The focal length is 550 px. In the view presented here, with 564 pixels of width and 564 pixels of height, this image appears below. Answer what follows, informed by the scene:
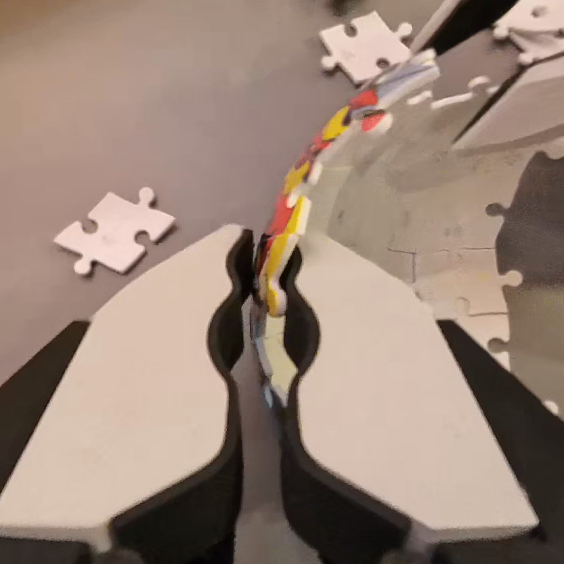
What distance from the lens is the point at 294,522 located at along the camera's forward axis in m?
0.076

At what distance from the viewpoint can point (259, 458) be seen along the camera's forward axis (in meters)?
0.186

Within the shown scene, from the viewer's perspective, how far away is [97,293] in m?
0.192

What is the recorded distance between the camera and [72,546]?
61 millimetres

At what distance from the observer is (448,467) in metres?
0.071
